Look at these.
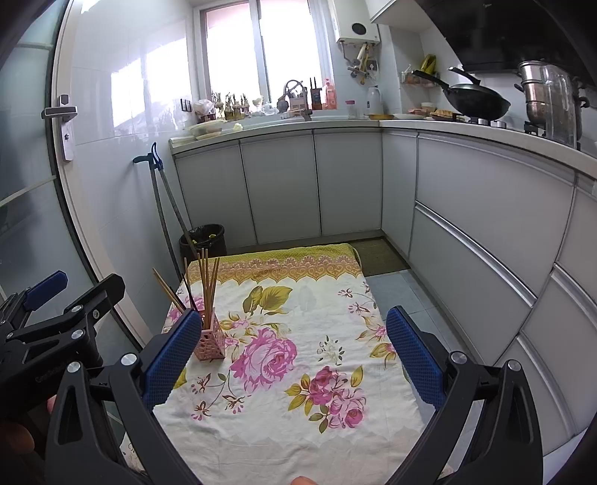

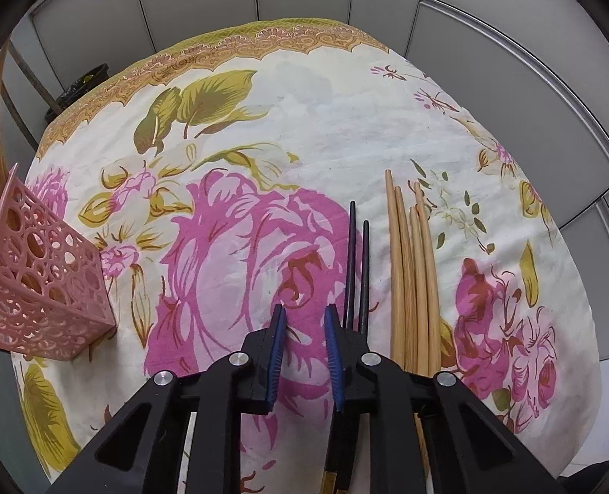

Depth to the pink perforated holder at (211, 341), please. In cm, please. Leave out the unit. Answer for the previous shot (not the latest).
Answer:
45
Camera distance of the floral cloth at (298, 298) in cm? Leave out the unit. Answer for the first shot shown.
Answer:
64
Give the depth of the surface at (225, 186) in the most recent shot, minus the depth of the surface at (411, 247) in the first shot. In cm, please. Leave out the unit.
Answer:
-91
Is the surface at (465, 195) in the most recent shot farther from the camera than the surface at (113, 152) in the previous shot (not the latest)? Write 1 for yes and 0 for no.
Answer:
0
